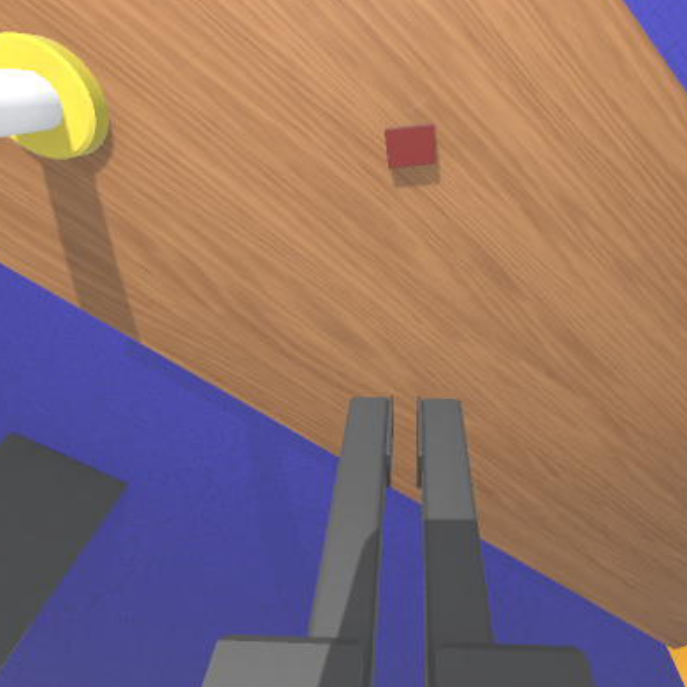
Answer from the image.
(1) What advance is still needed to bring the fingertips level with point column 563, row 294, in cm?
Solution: about 30.3 centimetres
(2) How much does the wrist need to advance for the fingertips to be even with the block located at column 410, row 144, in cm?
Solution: about 29.0 centimetres
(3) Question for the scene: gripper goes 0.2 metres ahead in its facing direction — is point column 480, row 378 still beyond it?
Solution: yes
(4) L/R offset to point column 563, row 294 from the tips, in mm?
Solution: 163 millimetres right
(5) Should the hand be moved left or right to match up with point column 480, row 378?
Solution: right
